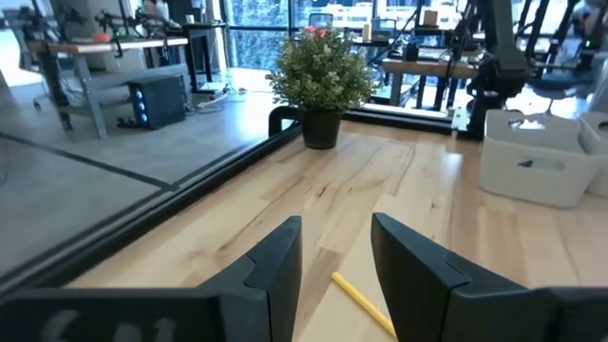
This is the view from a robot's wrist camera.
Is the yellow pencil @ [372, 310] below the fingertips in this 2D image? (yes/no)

Yes.

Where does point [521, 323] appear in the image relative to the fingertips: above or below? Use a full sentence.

Point [521, 323] appears below the fingertips in the image.

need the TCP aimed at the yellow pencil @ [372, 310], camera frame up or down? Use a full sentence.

To point straight at the yellow pencil @ [372, 310], the robot's hand shifts in its camera picture down.

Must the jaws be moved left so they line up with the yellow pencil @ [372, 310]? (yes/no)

no

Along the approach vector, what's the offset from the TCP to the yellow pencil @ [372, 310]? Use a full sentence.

Along where the gripper points, the separation between its tips and the yellow pencil @ [372, 310] is 4.7 inches.

